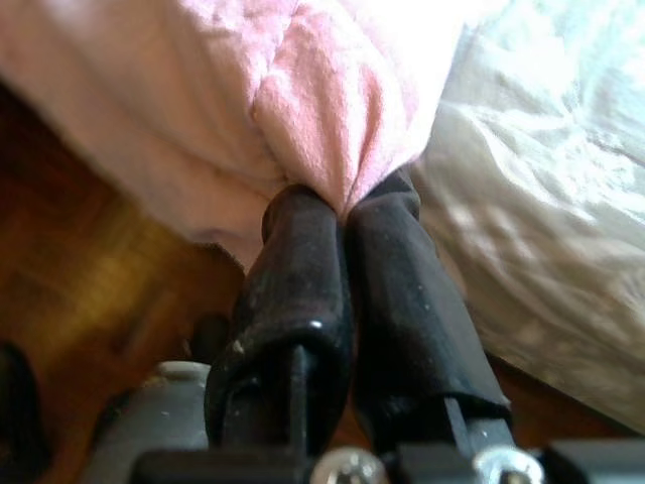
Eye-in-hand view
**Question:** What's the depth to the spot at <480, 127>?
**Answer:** ~27.3 centimeters

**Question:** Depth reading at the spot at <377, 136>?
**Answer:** ~7.5 centimeters

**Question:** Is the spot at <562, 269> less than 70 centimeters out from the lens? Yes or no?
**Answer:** yes

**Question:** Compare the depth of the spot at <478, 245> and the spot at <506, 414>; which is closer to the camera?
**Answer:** the spot at <506, 414>

